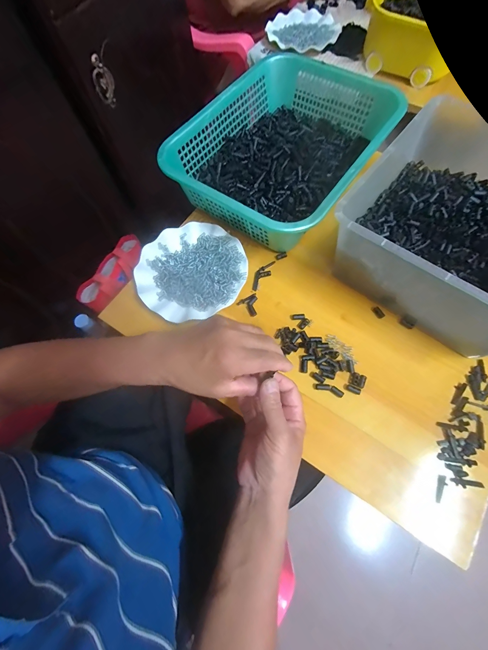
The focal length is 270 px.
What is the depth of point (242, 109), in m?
0.458
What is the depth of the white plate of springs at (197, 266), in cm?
46.6
